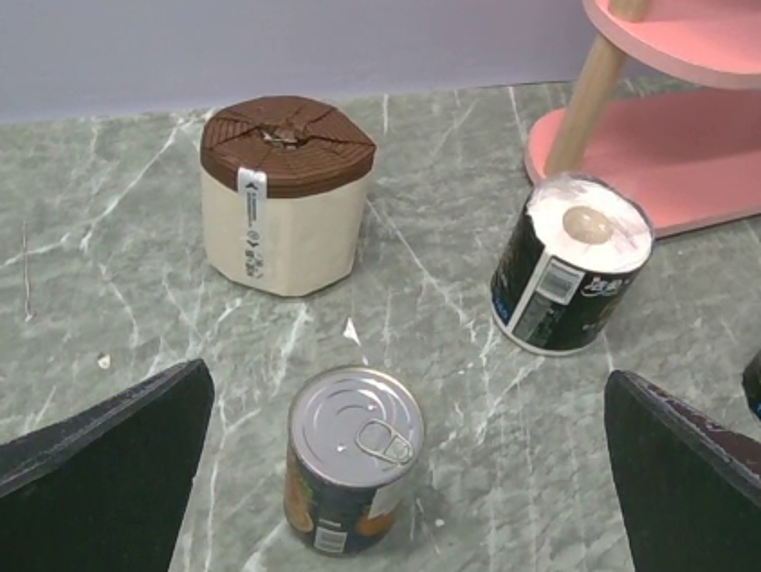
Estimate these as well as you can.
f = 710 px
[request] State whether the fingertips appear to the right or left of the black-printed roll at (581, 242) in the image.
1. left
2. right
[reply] 1
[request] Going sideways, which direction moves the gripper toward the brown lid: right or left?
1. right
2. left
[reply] 2
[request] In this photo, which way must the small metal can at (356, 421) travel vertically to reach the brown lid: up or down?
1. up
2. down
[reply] 1
